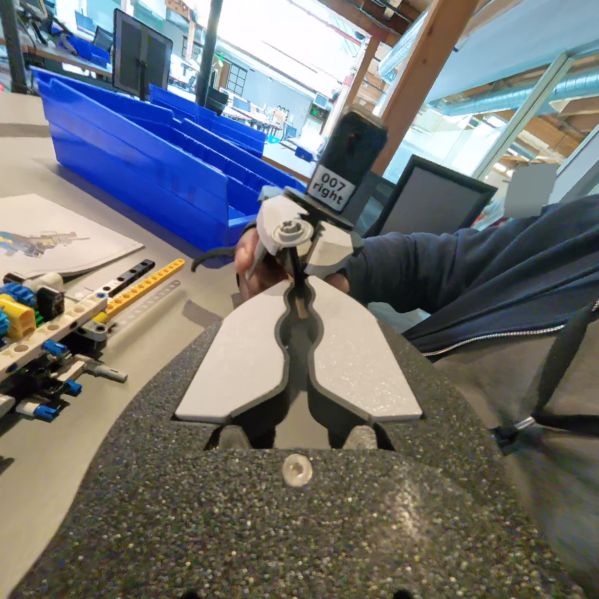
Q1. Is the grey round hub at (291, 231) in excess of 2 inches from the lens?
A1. Yes.

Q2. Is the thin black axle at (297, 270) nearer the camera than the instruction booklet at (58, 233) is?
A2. Yes.

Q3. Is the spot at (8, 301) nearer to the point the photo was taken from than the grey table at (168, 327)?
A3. Yes.

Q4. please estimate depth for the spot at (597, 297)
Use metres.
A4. Roughly 0.241 metres.

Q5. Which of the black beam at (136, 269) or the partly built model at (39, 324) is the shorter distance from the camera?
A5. The partly built model.

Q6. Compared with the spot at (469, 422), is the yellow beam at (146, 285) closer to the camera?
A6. No.

